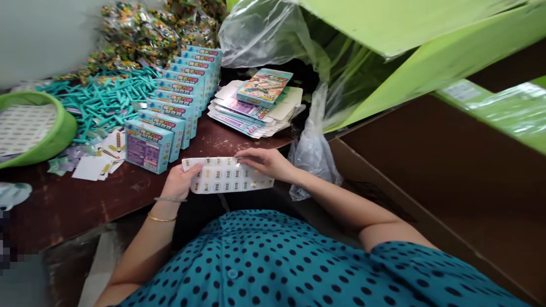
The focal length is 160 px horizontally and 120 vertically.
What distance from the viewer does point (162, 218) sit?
281 mm

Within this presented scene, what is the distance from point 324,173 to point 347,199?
19.7cm

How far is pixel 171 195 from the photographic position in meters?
0.28

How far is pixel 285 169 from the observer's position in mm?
333

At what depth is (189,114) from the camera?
0.40m

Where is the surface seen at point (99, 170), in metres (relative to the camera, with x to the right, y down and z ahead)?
(-0.549, 0.077, 0.377)

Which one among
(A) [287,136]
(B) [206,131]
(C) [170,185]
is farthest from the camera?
(A) [287,136]

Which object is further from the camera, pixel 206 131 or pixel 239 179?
pixel 206 131

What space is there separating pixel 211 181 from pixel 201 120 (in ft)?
1.11

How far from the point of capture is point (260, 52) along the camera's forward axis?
1.653 ft

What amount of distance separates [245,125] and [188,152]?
232 mm

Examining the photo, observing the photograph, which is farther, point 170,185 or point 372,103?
point 372,103

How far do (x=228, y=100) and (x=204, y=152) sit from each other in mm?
260

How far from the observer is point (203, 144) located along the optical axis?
491 millimetres

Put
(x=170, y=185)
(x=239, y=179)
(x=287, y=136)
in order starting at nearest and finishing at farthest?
(x=170, y=185)
(x=239, y=179)
(x=287, y=136)

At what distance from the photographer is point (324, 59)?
0.54 m

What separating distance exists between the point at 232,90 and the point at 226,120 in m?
0.16

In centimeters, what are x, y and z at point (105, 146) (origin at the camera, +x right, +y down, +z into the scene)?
(-55.3, -2.5, 39.3)

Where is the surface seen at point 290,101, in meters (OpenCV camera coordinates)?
(0.059, -0.244, 0.575)

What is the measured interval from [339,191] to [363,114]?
24.0 centimetres

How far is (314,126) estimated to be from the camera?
20.31 inches

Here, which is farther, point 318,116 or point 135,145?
point 318,116

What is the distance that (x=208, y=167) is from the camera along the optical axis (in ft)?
1.07
